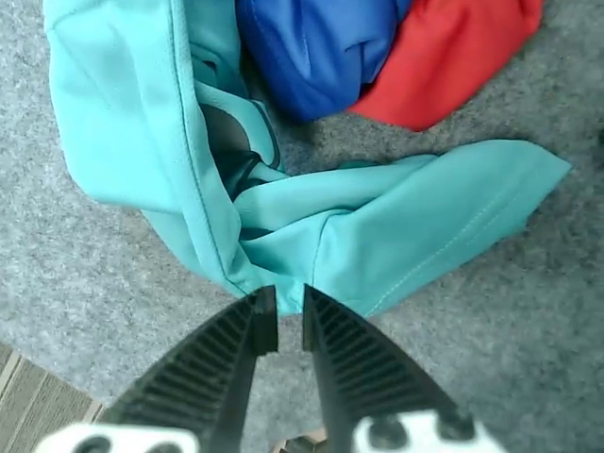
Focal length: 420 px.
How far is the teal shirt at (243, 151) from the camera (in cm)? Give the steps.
True span: about 19.9 cm
Opposite edges: (51, 60), (469, 259)
Span in pixels = sqrt((469 - 51)^2 + (259 - 60)^2) = 463 px
Depth = focal length * true span / span in pixels = 420 * 19.9 / 463 = 18.1 cm
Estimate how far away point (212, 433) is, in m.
0.076
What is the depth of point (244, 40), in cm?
19.7
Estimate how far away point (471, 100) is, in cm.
20.7
